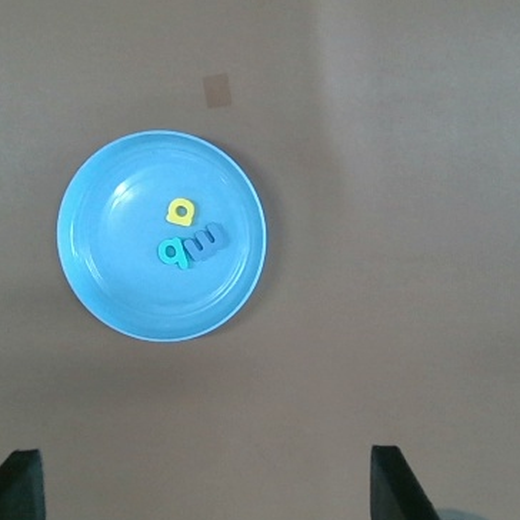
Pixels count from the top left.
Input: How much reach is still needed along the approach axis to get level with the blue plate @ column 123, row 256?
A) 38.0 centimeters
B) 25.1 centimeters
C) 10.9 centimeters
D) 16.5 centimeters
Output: A)
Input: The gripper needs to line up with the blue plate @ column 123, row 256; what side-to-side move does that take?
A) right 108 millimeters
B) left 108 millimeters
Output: B)
